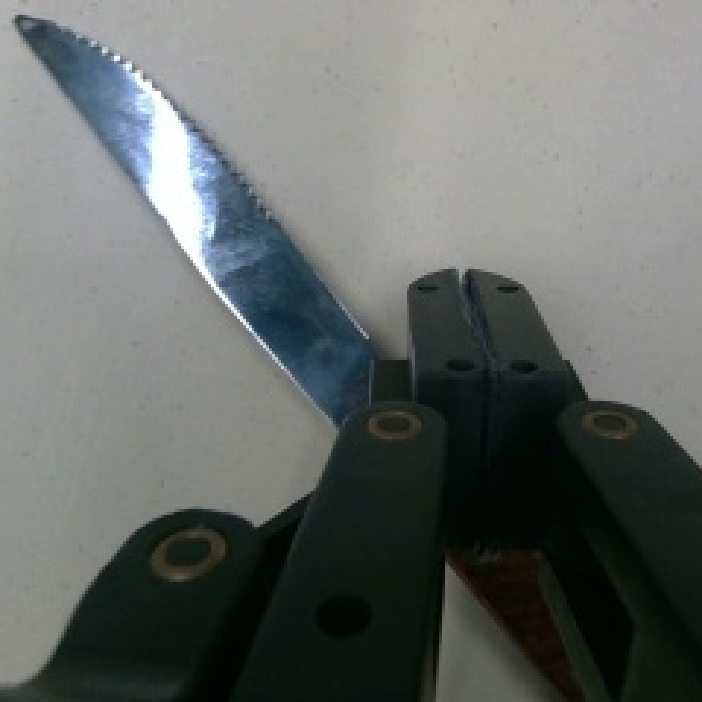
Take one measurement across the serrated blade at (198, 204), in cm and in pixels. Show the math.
True span ≈ 1.4 cm
Edges: (171, 226), (237, 174)
Apparent span = √((237 - 171)² + (226 - 174)²) = 84 px
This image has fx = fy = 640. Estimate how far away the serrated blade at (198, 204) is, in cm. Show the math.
Depth = focal length · true span / apparent span = 640 · 1.4 / 84 = 10.7 cm
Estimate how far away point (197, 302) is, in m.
0.108
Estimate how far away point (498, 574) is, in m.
0.099
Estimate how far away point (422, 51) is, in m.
0.110
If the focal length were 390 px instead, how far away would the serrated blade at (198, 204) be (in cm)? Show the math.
Depth = focal length · true span / apparent span = 390 · 1.4 / 84 = 6.5 cm
